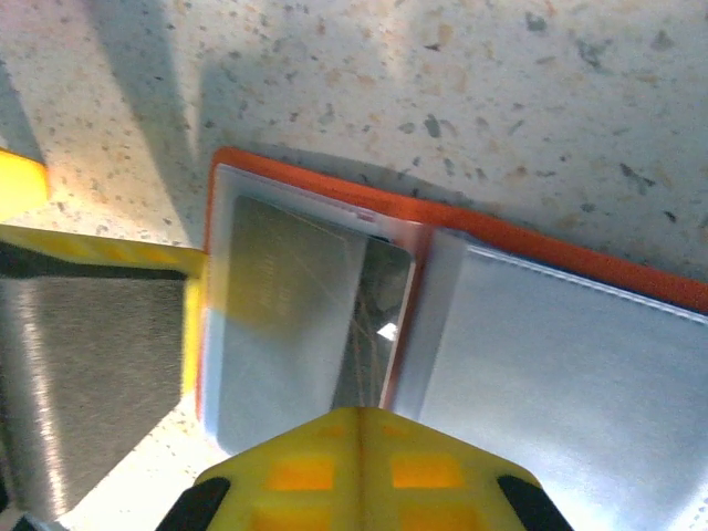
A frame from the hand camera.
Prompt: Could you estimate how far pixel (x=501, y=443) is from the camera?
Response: 9.7 centimetres

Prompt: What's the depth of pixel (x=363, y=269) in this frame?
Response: 10.6 centimetres

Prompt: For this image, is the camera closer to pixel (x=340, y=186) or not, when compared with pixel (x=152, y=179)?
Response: yep

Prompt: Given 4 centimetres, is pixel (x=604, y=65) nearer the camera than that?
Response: nope

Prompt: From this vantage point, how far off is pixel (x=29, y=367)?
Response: 7.2 centimetres

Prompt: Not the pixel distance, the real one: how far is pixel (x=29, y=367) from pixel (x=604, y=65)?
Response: 11.3 centimetres

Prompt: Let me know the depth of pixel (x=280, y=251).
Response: 11.8 centimetres

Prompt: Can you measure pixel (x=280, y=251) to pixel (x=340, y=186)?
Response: 2.6 centimetres

